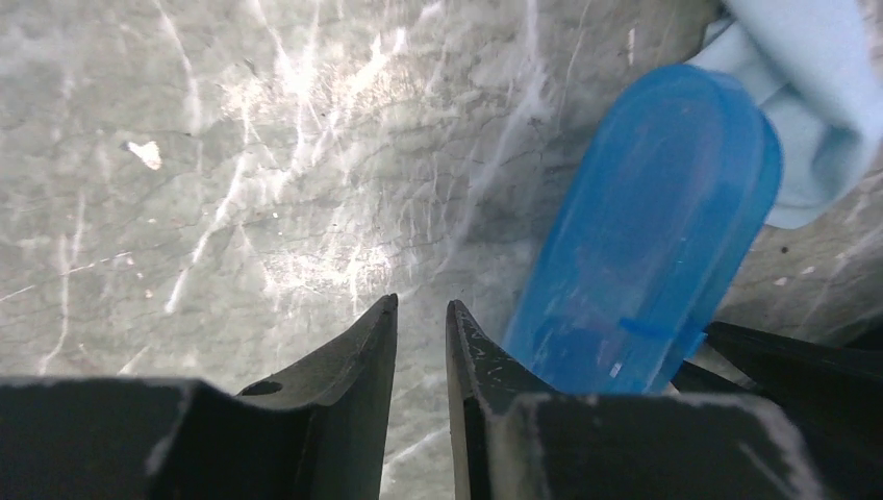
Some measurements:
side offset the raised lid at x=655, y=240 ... 6 cm to the right.
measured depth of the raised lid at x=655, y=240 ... 11 cm.
